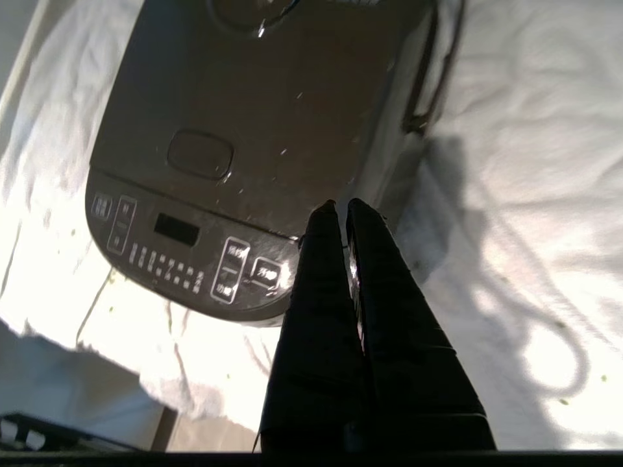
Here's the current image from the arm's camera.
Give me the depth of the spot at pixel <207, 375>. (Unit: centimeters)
approximately 47.3 centimeters
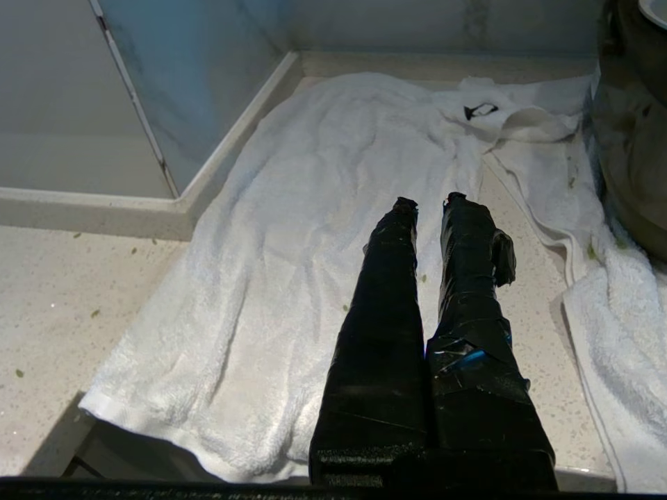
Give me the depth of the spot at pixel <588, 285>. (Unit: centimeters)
approximately 37.7 centimeters
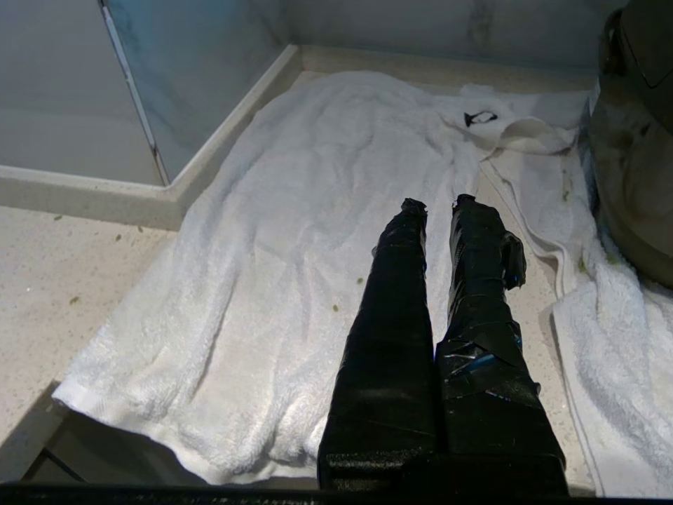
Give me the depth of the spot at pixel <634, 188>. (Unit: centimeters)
approximately 36.1 centimeters
